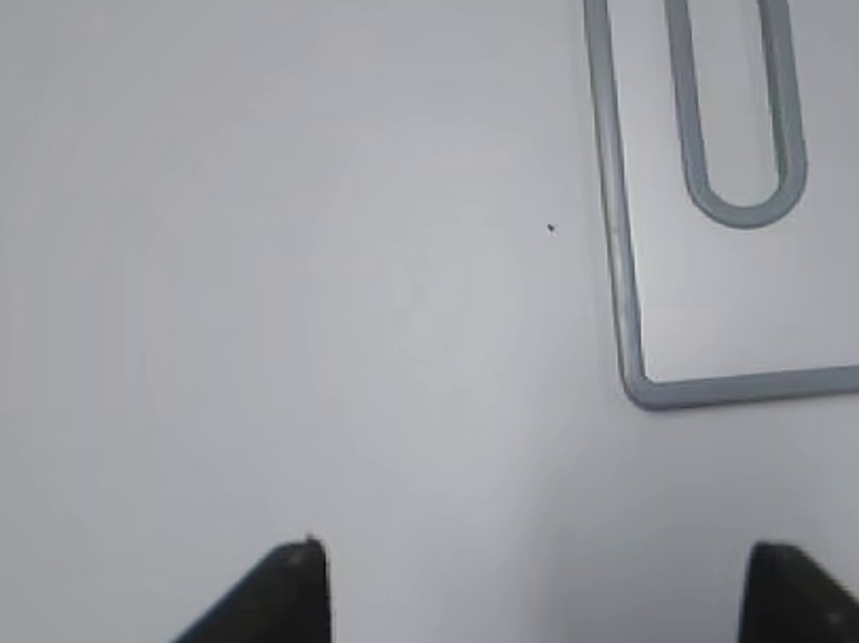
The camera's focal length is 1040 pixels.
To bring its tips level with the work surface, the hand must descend 230 millimetres.
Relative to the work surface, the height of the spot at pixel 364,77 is 0 millimetres.
